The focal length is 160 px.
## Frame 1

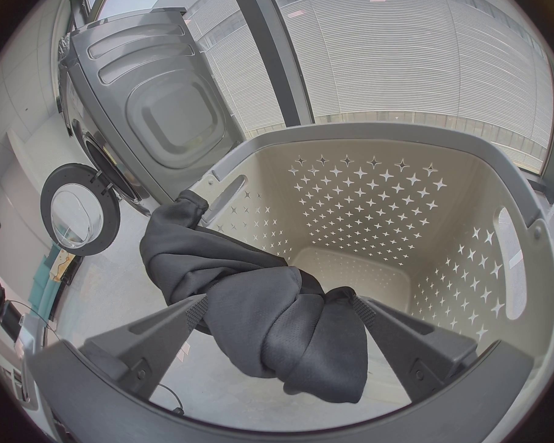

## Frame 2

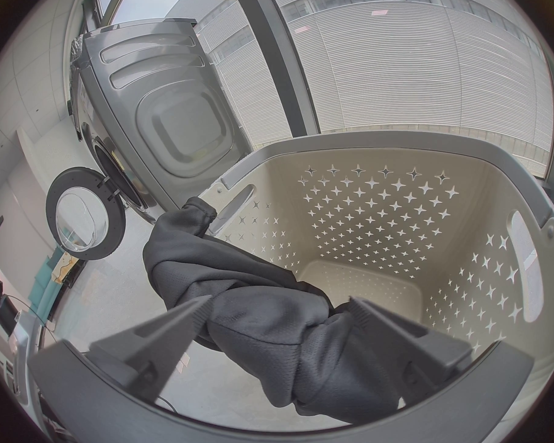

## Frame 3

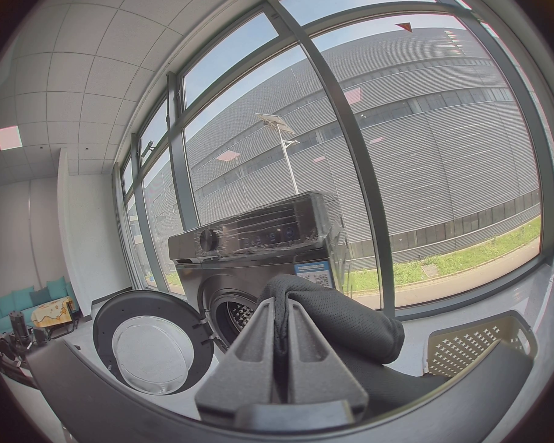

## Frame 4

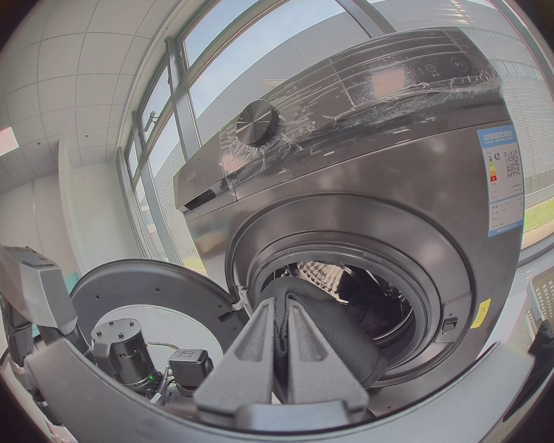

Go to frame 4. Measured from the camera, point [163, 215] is 205.0 cm away.
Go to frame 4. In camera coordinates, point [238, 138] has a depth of 18.7 cm.
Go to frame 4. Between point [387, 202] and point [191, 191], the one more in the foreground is point [387, 202].
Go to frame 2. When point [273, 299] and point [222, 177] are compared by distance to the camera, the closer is point [273, 299].
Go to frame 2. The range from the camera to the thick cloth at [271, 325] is 8.8 cm.
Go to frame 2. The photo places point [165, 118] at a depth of 29.2 cm.
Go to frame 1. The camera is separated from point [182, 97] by 31.8 cm.
